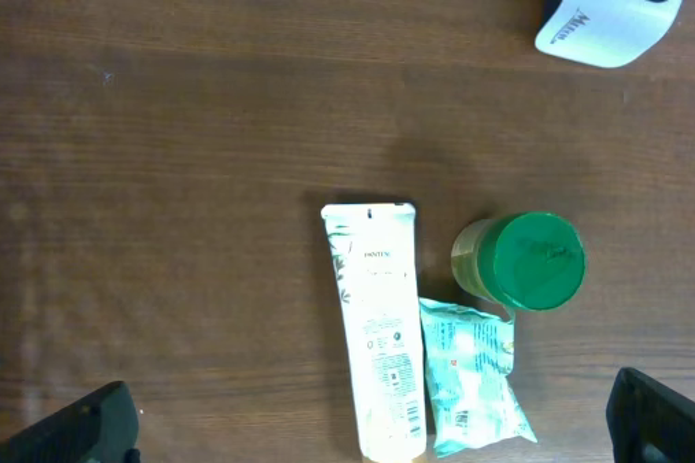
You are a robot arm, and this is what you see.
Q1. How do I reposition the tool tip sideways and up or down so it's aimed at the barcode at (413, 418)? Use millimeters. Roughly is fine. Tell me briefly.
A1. 38mm to the right and 181mm down, then it's aligned.

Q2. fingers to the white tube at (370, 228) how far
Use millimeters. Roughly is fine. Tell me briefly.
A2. Looks like 250mm.

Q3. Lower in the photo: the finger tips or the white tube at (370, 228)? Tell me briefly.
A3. The finger tips are lower in the photo.

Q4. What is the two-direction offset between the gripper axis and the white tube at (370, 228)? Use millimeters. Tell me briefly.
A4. It's 7mm to the right and 64mm down.

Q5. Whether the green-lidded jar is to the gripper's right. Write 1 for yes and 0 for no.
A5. 1

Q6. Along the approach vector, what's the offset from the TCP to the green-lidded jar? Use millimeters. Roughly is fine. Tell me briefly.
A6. Around 187mm forward.

